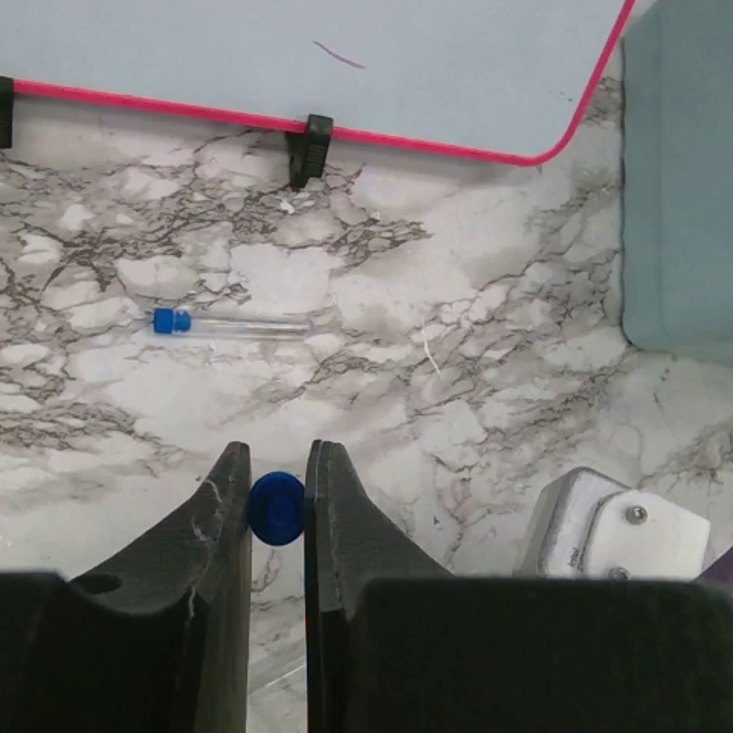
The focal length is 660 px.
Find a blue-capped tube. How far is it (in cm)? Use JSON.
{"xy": [277, 510], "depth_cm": 12.8}
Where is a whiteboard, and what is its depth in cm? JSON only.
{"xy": [171, 54], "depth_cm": 30.5}
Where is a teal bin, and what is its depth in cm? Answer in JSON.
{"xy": [704, 199], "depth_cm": 38.6}
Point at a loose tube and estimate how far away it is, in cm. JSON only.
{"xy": [225, 322], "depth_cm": 34.6}
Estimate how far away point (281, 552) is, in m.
0.34
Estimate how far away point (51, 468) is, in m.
0.31
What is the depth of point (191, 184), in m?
0.35
